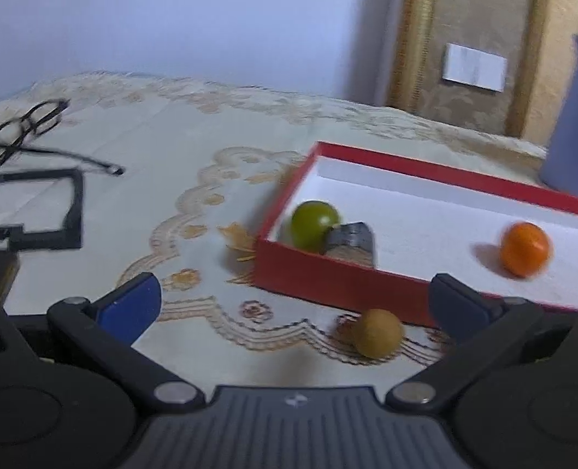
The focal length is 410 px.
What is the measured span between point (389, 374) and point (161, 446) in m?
0.16

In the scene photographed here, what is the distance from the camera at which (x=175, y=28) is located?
874 mm

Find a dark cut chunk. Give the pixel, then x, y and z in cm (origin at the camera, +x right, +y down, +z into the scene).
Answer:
(351, 242), at (3.5, 0.5, 22.8)

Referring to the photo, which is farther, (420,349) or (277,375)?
(420,349)

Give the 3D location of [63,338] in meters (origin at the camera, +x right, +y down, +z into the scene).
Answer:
(-0.054, 0.027, 0.085)

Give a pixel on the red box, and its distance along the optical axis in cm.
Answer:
[340, 276], 21.8 cm

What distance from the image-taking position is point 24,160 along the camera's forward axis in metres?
0.34

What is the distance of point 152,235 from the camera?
0.883 feet

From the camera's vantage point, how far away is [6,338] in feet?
0.24

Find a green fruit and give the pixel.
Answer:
(314,223)

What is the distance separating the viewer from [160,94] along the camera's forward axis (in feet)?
1.92

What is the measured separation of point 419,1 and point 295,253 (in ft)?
2.68

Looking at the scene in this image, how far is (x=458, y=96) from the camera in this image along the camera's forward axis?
35.55 inches

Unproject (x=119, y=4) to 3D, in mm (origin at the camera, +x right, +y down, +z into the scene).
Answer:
(-427, -555, 828)

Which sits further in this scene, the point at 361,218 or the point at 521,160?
the point at 521,160

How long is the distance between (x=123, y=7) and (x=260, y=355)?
3.176 ft

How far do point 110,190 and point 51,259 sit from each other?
0.332 feet

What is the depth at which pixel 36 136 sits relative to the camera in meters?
0.39

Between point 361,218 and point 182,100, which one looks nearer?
point 361,218

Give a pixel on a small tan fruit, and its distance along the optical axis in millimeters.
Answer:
[376,332], 192 millimeters

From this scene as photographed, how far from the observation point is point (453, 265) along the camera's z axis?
0.28 meters
